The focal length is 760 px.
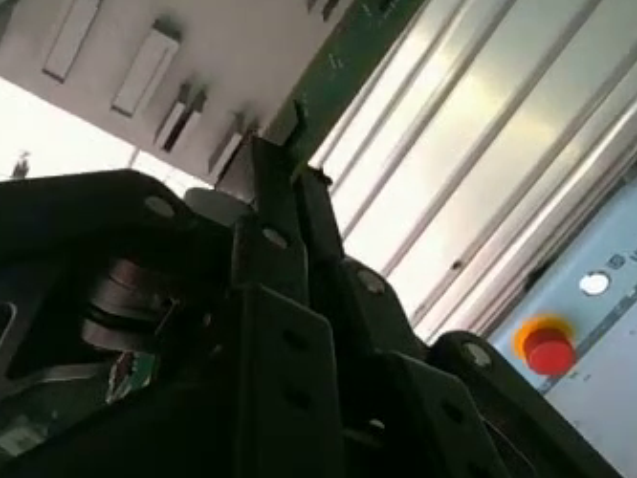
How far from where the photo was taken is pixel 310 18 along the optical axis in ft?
1.348

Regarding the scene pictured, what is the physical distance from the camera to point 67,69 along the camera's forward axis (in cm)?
41.0

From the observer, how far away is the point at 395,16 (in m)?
0.163

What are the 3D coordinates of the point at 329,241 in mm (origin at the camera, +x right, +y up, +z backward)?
(2, -1, -145)

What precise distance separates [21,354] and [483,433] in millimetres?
61

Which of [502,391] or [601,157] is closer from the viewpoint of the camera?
[502,391]

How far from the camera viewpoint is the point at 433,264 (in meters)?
0.510

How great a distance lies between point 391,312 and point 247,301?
3.8cm

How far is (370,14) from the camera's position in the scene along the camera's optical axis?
16.5 centimetres

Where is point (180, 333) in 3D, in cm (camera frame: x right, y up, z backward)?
(-2.2, -1.5, -11.8)

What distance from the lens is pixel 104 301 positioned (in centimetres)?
11.0

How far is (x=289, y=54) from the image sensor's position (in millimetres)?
422

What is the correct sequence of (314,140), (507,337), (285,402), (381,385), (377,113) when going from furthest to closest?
(507,337)
(377,113)
(314,140)
(381,385)
(285,402)

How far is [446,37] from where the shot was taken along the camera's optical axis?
16.89 inches

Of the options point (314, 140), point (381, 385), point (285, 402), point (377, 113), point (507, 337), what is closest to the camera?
point (285, 402)

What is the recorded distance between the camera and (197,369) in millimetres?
93

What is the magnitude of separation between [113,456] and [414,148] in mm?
405

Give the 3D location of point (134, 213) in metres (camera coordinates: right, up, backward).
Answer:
(-0.027, 0.004, -0.110)

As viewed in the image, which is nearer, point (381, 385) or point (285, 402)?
point (285, 402)

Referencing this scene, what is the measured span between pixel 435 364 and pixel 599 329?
0.409m

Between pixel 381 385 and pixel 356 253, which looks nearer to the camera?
pixel 381 385

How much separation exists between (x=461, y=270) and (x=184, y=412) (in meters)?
0.444

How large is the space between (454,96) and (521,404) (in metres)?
0.350
